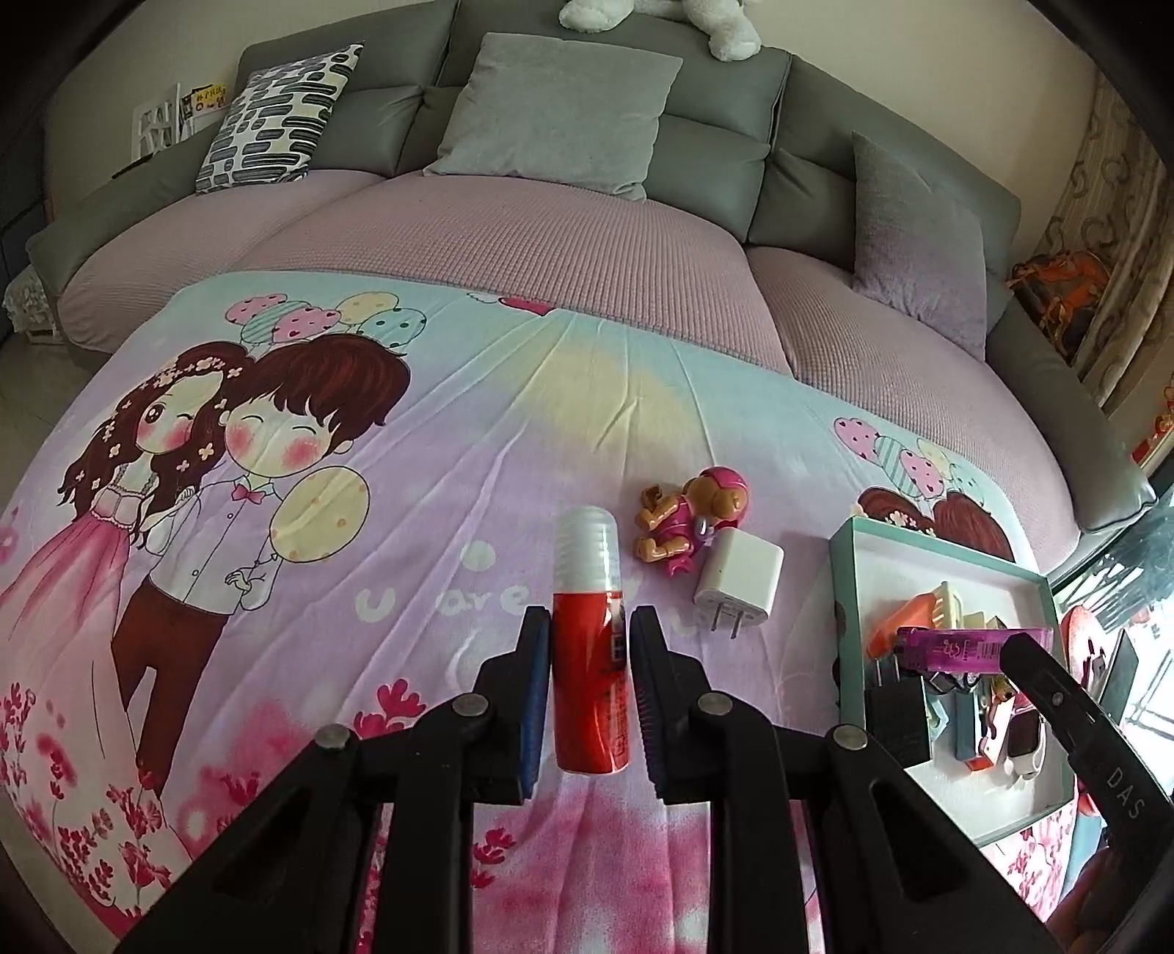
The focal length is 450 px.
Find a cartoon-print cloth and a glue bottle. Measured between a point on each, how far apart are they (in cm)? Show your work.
Cartoon-print cloth: pixel (210, 610), depth ≈ 17.8 cm
Glue bottle: pixel (588, 637), depth ≈ 10.8 cm
Gap in the image plane ≈ 20.8 cm
Depth gap = 17.8 - 10.8 = 7.0 cm
Distance = √(gap in the image plane² + depth gap²) = √(20.8² + 7.0²) = 21.9 cm
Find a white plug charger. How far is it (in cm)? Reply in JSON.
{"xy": [743, 564], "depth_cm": 23.4}
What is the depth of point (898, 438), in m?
0.381
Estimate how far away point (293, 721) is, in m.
0.162
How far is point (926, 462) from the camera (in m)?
0.369
